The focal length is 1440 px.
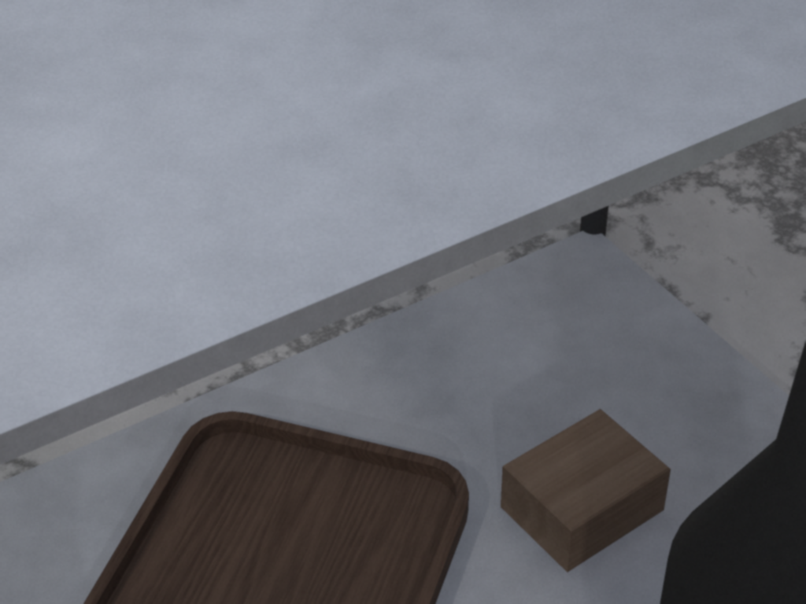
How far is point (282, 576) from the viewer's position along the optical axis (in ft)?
2.078

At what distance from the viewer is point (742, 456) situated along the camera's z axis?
2.249ft

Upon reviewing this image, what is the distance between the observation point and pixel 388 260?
321 millimetres

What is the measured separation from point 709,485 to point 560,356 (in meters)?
0.107

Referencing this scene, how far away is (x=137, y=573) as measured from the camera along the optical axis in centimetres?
63.6

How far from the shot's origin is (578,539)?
0.624 meters

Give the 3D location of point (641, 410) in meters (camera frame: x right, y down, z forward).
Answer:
(0.117, 0.054, 0.708)

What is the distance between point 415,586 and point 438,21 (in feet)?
1.009

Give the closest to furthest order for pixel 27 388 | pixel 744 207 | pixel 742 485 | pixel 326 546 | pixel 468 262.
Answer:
pixel 27 388
pixel 468 262
pixel 742 485
pixel 326 546
pixel 744 207

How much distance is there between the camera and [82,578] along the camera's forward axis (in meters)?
0.638

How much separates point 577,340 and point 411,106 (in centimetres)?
39.7

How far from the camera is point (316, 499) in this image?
0.665m

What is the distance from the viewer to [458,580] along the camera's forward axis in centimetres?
63.4

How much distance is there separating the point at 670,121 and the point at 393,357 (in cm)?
39.3

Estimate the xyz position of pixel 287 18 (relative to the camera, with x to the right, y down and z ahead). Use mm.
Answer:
(-32, -78, 398)

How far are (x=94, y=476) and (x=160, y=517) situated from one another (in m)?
0.045

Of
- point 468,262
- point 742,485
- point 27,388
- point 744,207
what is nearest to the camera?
point 27,388

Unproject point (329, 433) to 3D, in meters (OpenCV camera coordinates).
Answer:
(-0.035, 0.063, 0.684)

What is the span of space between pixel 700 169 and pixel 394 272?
0.580 meters

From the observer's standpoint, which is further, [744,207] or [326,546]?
[744,207]

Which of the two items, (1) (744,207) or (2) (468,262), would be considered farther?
(1) (744,207)

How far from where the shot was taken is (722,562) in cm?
39.2

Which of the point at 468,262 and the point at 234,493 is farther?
the point at 234,493
